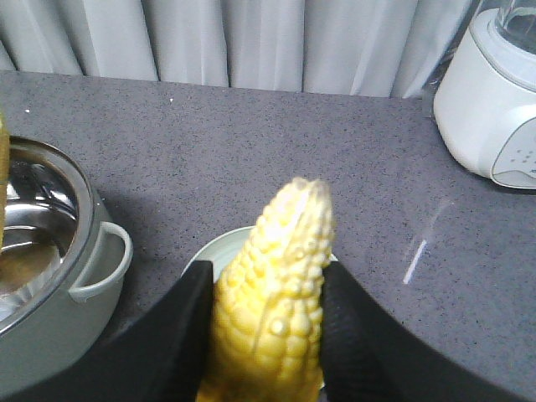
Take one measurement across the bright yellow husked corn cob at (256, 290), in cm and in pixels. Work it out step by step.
True span ≈ 2.9 cm
Edges: (215, 287), (319, 295)
Span in the image = √((319 − 215)² + (295 − 287)²) = 104 px
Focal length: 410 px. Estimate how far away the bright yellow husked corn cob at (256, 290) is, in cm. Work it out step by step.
Distance = focal length × true span / span in the image = 410 × 2.9 / 104 = 11.4 cm
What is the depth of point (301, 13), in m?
0.622
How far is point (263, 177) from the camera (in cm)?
60.1
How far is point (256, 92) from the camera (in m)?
0.728
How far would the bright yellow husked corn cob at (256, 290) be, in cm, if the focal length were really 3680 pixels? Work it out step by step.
Distance = focal length × true span / span in the image = 3680 × 2.9 / 104 = 102.6 cm
